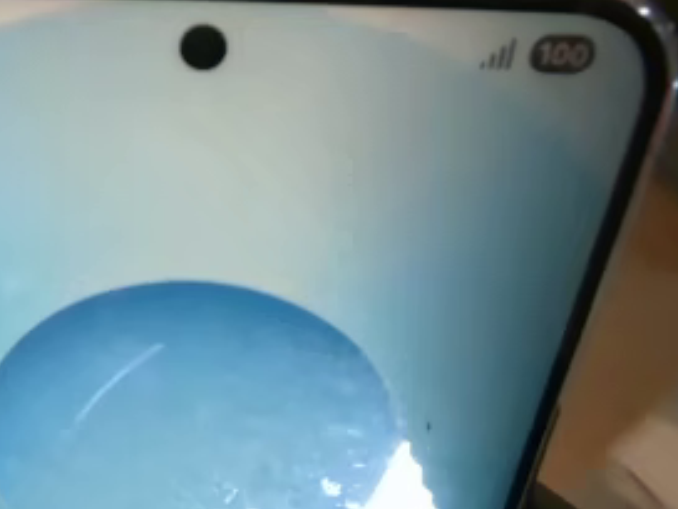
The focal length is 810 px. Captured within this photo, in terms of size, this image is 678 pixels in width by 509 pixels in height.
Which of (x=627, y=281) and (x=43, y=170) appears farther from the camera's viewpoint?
(x=627, y=281)

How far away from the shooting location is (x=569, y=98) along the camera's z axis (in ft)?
0.216

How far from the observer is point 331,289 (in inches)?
2.85

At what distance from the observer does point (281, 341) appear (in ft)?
0.244

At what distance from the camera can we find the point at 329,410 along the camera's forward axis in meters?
0.079

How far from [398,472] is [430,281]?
2.3 centimetres

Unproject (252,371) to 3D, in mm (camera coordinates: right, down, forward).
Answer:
(-8, 11, 75)

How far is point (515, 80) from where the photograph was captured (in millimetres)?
65

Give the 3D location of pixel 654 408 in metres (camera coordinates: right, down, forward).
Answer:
(0.363, 0.182, 1.050)

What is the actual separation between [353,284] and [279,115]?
0.056ft

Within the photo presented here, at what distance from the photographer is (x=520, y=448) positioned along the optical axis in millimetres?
85

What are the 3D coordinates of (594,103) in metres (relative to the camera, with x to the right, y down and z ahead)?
(0.019, -0.012, 0.066)

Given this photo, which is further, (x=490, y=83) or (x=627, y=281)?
(x=627, y=281)

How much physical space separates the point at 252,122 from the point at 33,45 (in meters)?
0.018

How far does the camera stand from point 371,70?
0.207ft

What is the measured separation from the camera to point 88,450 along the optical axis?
7.8 cm

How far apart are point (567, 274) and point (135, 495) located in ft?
0.154

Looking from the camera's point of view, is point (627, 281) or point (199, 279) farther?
point (627, 281)

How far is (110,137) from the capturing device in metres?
0.062
